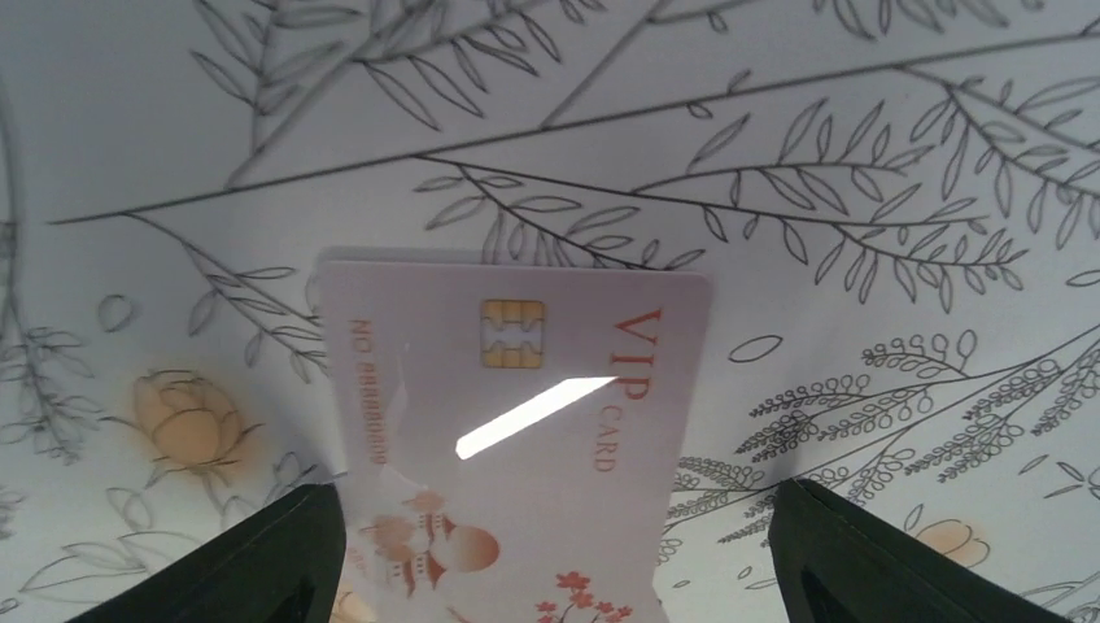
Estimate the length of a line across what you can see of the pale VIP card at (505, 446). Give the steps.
Actual span ≈ 5.5 cm
Endpoints: (344, 436), (678, 457)
Apparent span = √((678 - 344)² + (457 - 436)²) = 335 px
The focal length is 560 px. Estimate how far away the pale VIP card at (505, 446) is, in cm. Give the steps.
Depth = focal length × actual span / apparent span = 560 × 5.5 / 335 = 9.2 cm
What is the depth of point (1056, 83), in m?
0.065
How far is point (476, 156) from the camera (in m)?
0.068
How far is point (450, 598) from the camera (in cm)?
11.0
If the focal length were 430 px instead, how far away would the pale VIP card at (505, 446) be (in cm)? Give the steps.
Depth = focal length × actual span / apparent span = 430 × 5.5 / 335 = 7.1 cm
